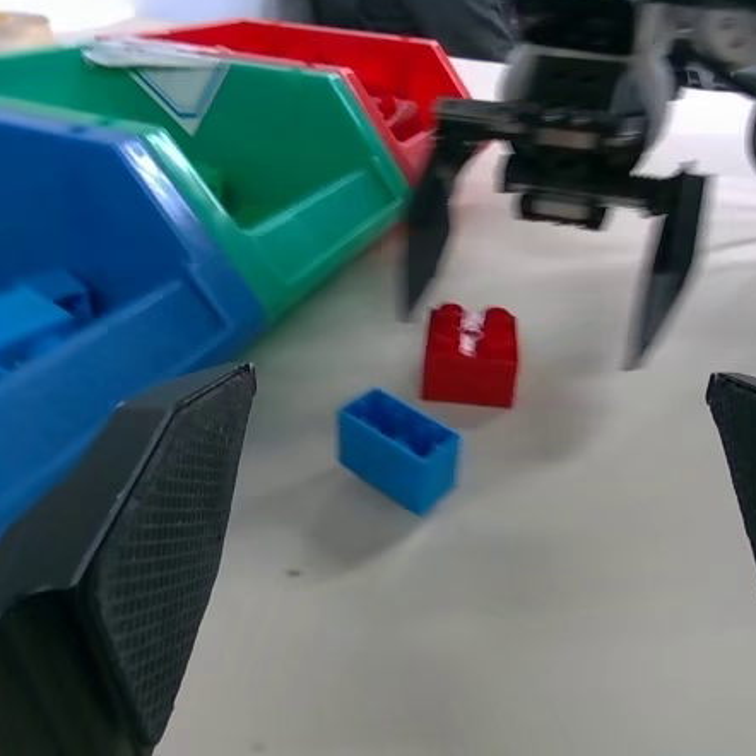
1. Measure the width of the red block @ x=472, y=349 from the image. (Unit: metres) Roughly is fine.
0.03m
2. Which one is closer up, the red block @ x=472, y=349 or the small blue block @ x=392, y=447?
the small blue block
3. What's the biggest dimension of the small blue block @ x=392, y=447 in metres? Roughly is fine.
0.04m
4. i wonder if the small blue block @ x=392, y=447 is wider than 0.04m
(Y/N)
N
